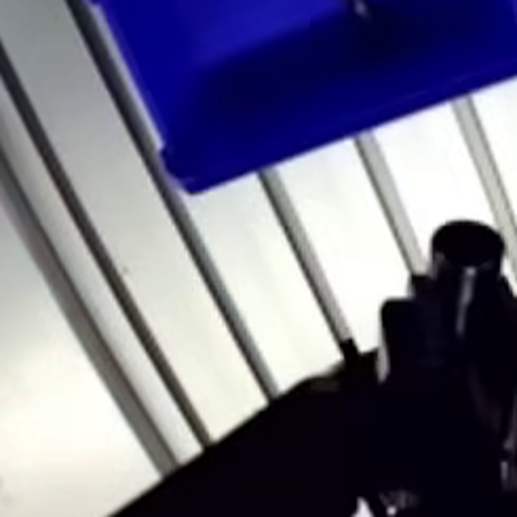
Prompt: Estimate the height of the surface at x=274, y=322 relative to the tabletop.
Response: It's 0.0 cm up.

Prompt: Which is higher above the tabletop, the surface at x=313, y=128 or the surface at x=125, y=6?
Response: The surface at x=313, y=128 is higher.

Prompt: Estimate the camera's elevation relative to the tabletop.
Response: The camera is at 37.2 cm.

